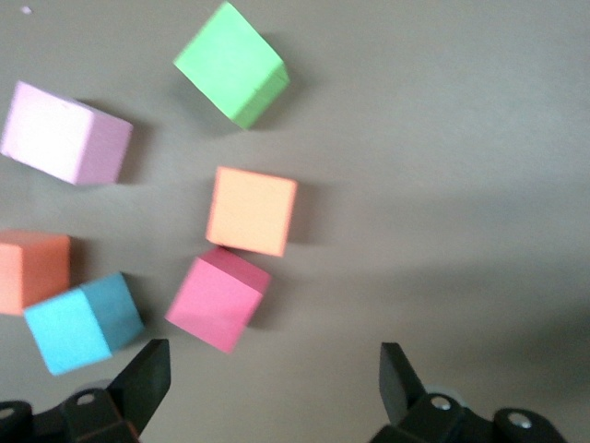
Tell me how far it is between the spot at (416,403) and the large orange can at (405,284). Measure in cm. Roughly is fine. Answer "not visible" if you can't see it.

not visible

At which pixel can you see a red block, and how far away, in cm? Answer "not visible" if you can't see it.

(220,297), 29 centimetres

